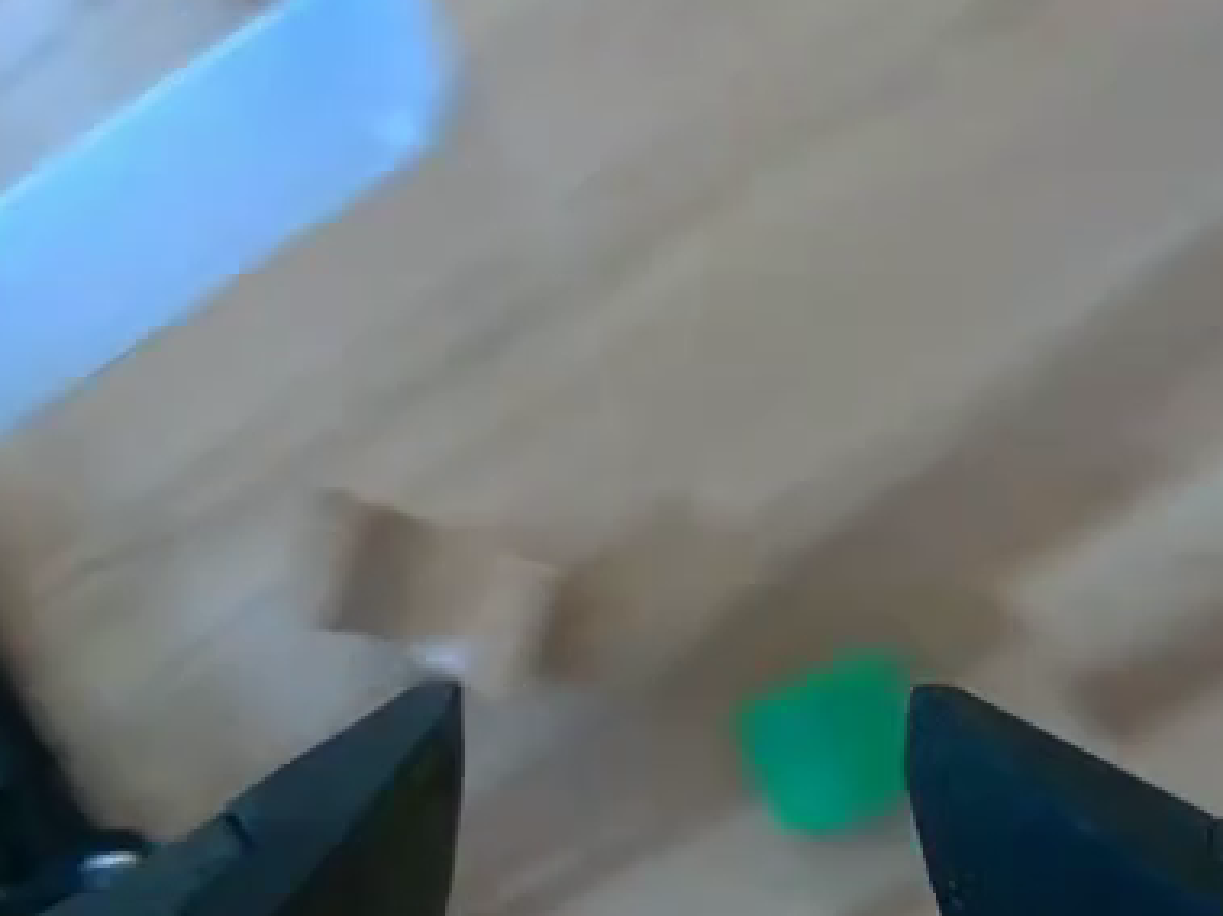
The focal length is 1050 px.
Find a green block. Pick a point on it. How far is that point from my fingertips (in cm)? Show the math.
Where the fingertips would meet: pixel (704, 738), depth ≈ 11.0 cm
Green block: pixel (821, 740), depth ≈ 22.7 cm
Forward = object depth − fingertip depth = 22.7 − 11.0 = 11.7 cm
Right of the fingertips ≈ 3.6 cm
Down from the fingertips ≈ 2.1 cm
Straight-line distance = √(forward² + right² + down²) = √(11.7² + 3.6² + 2.1²) = 12.4 cm
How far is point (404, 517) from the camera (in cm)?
24.9
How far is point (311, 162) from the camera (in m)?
0.23
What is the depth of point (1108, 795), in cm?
7.9
